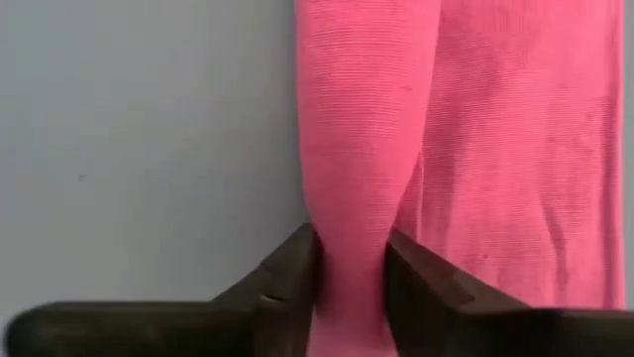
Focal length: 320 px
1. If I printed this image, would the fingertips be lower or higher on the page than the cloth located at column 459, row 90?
lower
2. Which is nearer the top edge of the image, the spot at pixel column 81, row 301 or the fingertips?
the fingertips
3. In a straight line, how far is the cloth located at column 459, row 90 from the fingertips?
61 millimetres
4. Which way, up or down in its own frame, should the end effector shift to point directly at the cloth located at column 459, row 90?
up
